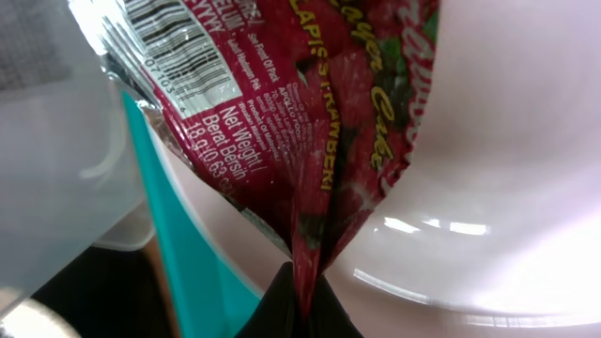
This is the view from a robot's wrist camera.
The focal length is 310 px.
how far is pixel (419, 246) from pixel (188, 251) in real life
~9.2 cm
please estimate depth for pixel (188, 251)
12.8 cm or so.
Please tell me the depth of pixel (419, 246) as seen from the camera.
About 10.0 cm.
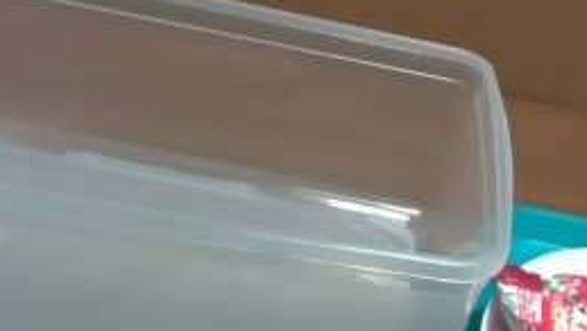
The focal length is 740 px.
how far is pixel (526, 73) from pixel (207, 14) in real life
~30.1 cm
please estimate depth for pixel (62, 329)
26.4 cm or so.
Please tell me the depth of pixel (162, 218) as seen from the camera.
About 23.4 cm.
